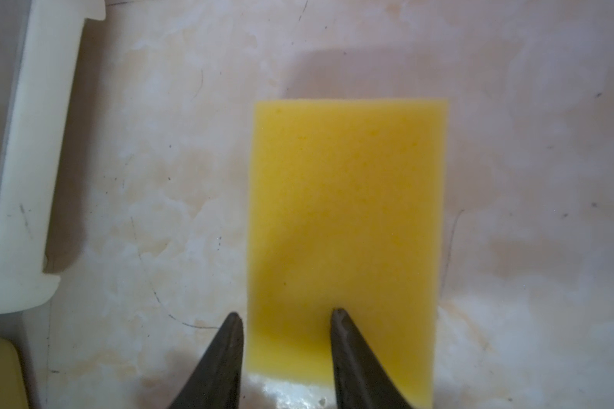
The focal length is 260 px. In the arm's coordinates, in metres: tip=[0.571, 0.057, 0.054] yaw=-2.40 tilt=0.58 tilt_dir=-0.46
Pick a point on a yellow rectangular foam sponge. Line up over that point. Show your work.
Yellow rectangular foam sponge: at (348, 214)
Spot straight below the gripper: (293, 318)
Gap right in the image ≈ 0.022 m
Gap up in the image ≈ 0.038 m
Image right, in the arm's axes = (cos(yaw), sin(yaw)) = (cos(-2.40), sin(-2.40)) = (-0.737, -0.675)
Image up, in the arm's axes = (-sin(yaw), cos(yaw)) = (0.675, -0.737)
Move = gap right · image right + gap up · image up = 0.022 · (-0.737, -0.675) + 0.038 · (0.675, -0.737) = (0.009, -0.043) m
Target = tip + move = (0.571, 0.057) + (0.009, -0.043) = (0.580, 0.014) m
Distance to move = √(0.009² + (-0.043)²) = 0.044 m
Lined up before moving (within 0.02 m)? 0.044 ≥ 0.02, so no
